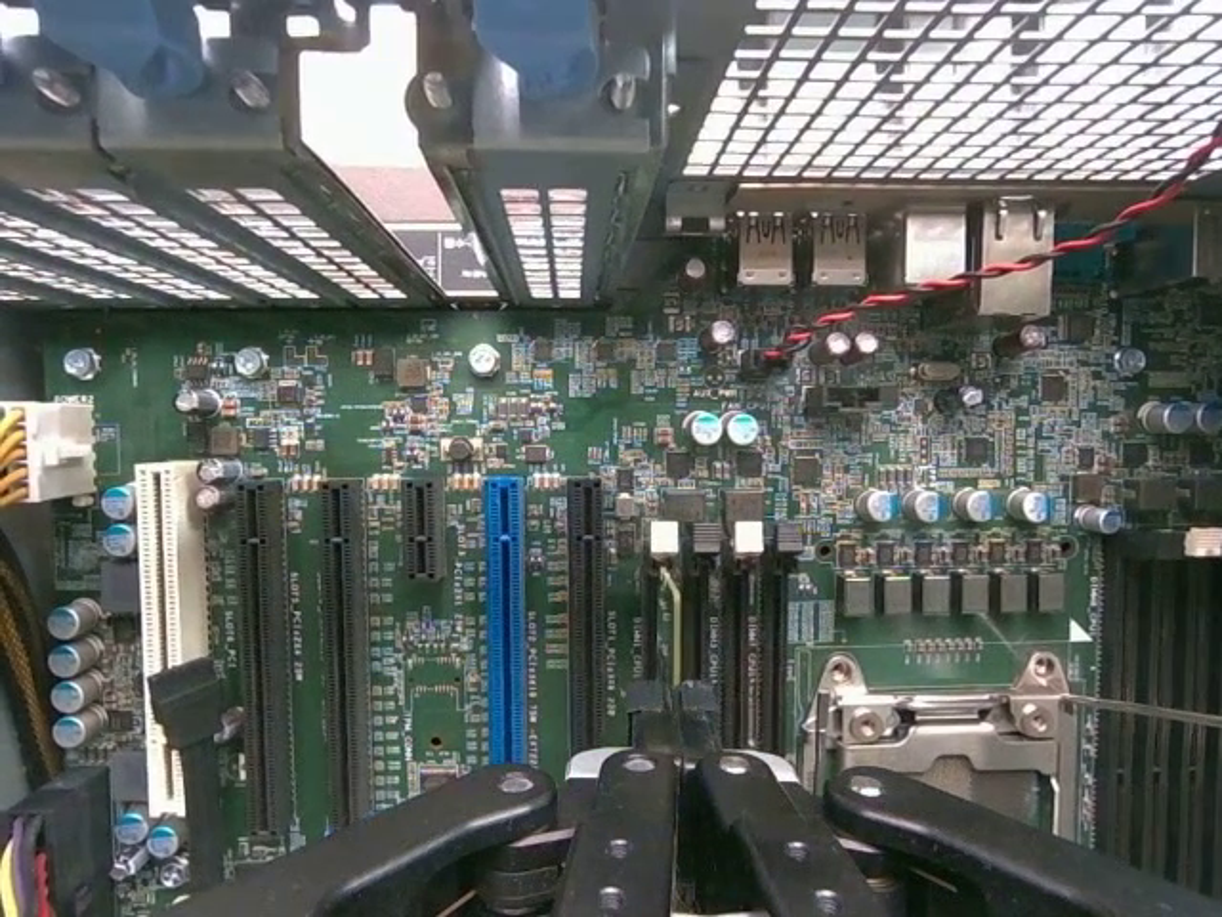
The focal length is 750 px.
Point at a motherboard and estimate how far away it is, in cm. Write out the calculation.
Position in the image: (447, 526)
Endpoints: (60, 596), (1100, 557)
Apparent size = sqrt((1100 - 60)^2 + (596 - 557)^2) = 1041 px
True size ≈ 27.4 cm
Depth = focal length * true size / apparent size = 750 * 27.4 / 1041 = 19.7 cm
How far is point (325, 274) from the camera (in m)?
0.15
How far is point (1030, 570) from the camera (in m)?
0.20
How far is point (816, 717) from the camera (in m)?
0.18
